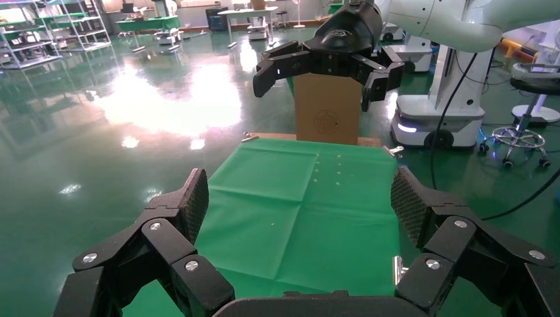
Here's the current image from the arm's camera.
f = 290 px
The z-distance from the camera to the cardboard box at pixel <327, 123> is 1.65 m.
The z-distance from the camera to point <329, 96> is 1.56 m.
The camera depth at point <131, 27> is 5.10 m.
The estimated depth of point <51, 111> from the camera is 3.03 m.
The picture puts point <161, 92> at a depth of 3.49 m.
